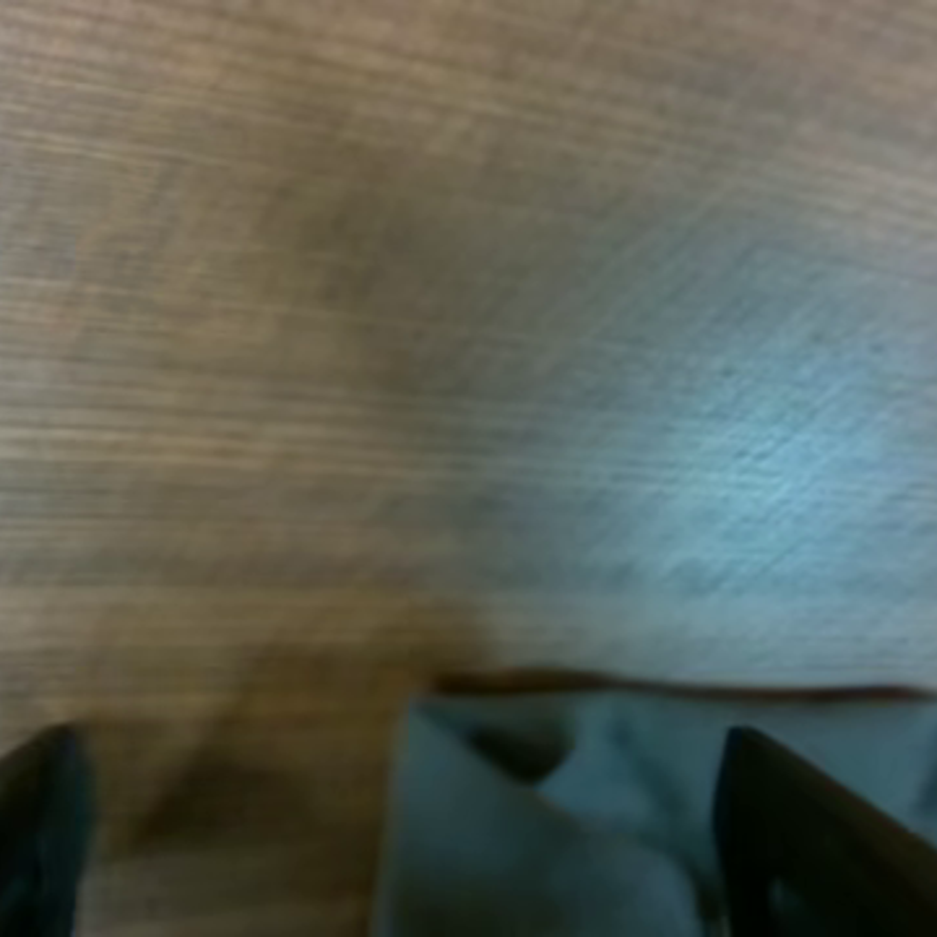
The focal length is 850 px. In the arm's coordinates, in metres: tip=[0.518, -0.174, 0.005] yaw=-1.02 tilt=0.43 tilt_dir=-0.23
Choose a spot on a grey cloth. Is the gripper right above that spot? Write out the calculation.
Grey cloth: at (550, 841)
Where the gripper would land: (364, 708)
Error right in the picture: about 0.025 m
Error up in the picture: about -0.020 m
Picture right, in the arm's axes = (cos(yaw), sin(yaw)) = (cos(-1.02), sin(-1.02)) = (0.523, -0.852)
Picture up, in the arm's axes = (-sin(yaw), cos(yaw)) = (0.852, 0.523)
Move = error right * picture right + error up * picture up = 0.025 * (0.523, -0.852) + (-0.020) * (0.852, 0.523) = (-0.004, -0.032) m
Goal = tip + move = (0.518, -0.174) + (-0.004, -0.032) = (0.514, -0.206) m
Distance to move = sqrt((-0.004)^2 + (-0.032)^2) = 0.032 m
Lined up (within 0.02 m)? 0.032 >= 0.02, so no
